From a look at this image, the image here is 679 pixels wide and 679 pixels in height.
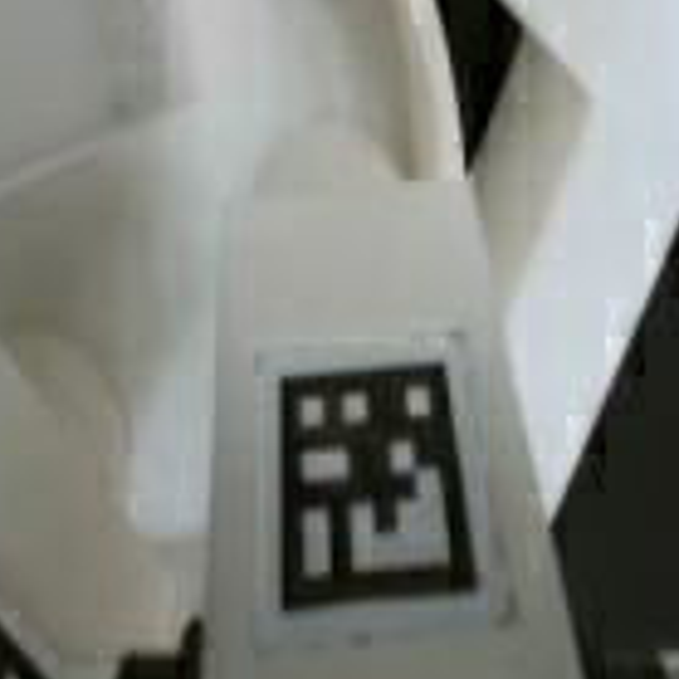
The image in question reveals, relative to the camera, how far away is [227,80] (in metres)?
0.131

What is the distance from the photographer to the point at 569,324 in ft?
0.411

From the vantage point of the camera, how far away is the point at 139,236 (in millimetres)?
137

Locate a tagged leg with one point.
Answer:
(383, 437)

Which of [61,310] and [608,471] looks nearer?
[61,310]

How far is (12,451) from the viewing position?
11.6cm

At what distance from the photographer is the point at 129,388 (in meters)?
0.143

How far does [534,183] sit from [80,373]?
0.268ft

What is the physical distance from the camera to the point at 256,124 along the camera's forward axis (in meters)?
0.134

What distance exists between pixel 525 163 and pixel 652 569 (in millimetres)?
77

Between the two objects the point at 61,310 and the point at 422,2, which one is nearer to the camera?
the point at 422,2

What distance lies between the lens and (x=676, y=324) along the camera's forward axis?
0.537 ft

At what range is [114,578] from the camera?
0.122 metres

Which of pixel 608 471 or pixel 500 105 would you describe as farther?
pixel 608 471

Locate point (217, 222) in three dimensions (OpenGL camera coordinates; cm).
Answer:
(-2.2, 1.2, -13.7)

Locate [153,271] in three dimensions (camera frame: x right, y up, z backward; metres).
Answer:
(-0.033, 0.007, -0.138)

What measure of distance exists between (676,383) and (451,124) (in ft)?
0.257

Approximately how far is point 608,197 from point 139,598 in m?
0.083
